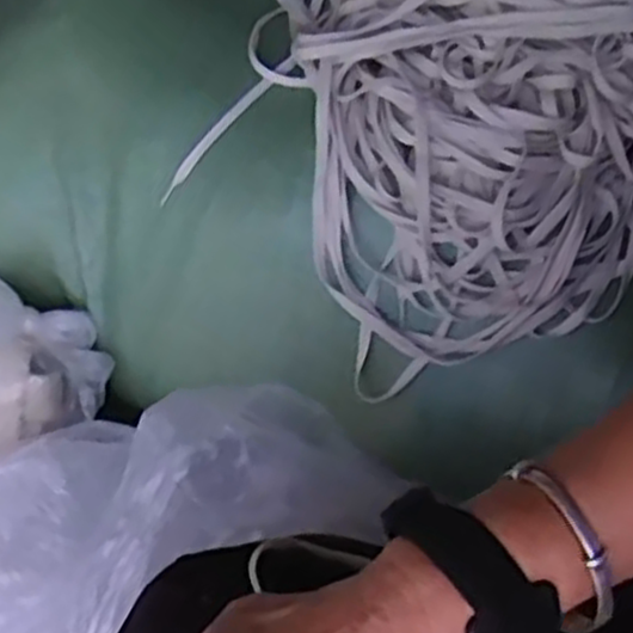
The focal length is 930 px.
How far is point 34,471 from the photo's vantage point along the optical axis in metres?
0.505

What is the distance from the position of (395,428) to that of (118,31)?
35.5cm

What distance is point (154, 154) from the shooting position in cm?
67.3

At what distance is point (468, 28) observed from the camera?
602 mm

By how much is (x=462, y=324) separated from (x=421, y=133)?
0.127 metres

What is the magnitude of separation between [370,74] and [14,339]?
0.320m

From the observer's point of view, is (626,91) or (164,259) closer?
(626,91)

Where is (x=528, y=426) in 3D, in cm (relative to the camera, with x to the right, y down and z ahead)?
(14.1, 7.4, 61.4)

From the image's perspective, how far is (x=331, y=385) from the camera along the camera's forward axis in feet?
2.148

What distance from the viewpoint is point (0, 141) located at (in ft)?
2.325

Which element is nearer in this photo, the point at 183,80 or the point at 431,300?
the point at 431,300

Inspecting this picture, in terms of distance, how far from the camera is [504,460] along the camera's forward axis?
62.5 cm

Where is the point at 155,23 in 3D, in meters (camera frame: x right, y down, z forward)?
(-0.121, -0.220, 0.706)

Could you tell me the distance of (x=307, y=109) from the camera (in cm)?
63.6

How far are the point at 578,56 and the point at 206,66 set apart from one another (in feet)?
0.868

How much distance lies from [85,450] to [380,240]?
23.6 centimetres

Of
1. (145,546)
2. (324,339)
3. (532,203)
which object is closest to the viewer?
(145,546)

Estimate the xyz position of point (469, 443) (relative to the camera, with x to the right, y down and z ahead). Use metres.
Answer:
(0.104, 0.087, 0.628)

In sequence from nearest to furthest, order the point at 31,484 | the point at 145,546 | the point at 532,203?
the point at 145,546, the point at 31,484, the point at 532,203

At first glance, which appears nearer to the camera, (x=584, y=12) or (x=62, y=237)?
(x=584, y=12)

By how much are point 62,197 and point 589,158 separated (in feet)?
1.256

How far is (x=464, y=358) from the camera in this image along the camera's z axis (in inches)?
24.28

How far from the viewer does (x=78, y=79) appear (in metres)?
0.682
